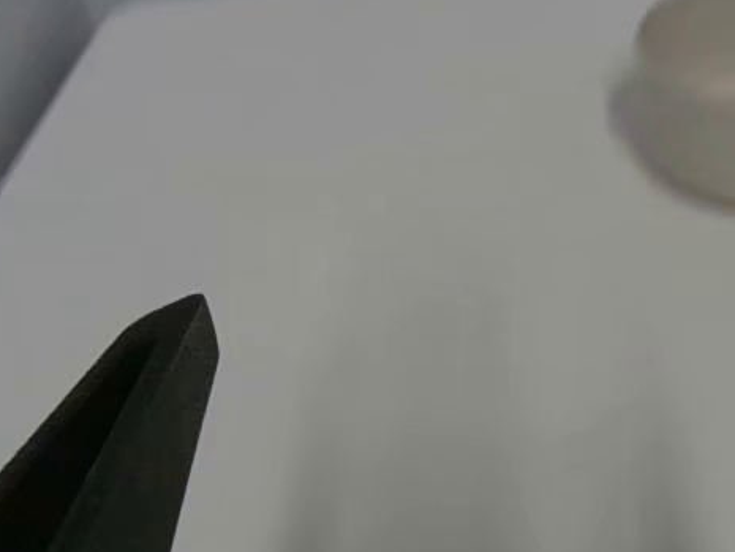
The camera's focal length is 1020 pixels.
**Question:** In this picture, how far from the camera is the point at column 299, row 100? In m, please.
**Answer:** 0.534 m

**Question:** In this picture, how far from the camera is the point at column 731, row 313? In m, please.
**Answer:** 0.360 m

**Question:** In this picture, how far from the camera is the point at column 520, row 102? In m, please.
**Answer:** 0.501 m

